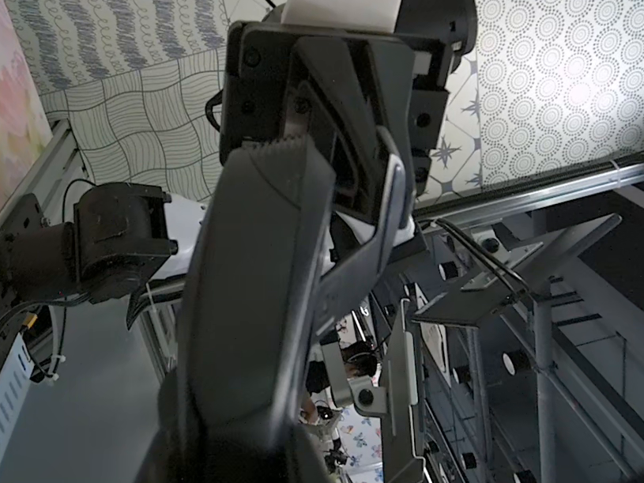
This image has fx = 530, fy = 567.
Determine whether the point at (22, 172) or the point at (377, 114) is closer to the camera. The point at (377, 114).
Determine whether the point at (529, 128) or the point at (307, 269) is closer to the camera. The point at (307, 269).
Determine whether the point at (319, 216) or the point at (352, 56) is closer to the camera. The point at (319, 216).
